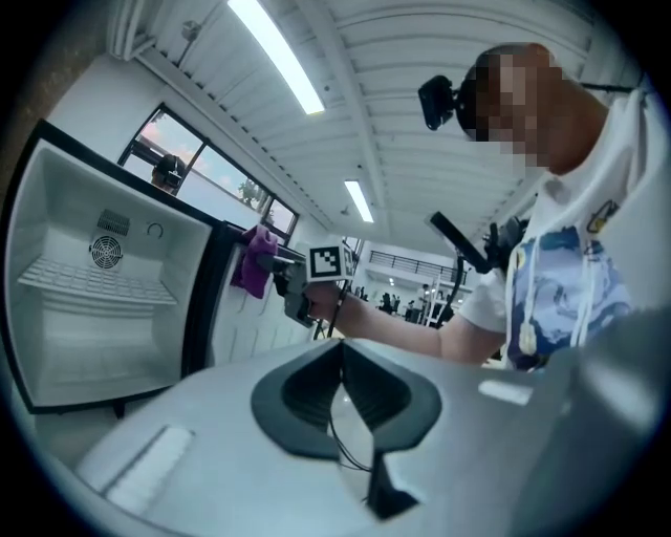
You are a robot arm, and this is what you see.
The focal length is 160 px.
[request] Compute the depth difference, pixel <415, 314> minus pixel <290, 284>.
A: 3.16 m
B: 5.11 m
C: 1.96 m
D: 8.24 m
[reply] A
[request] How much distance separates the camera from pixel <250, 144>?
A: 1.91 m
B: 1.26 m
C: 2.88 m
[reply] A
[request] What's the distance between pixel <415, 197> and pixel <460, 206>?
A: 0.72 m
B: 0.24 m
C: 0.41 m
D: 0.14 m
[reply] A
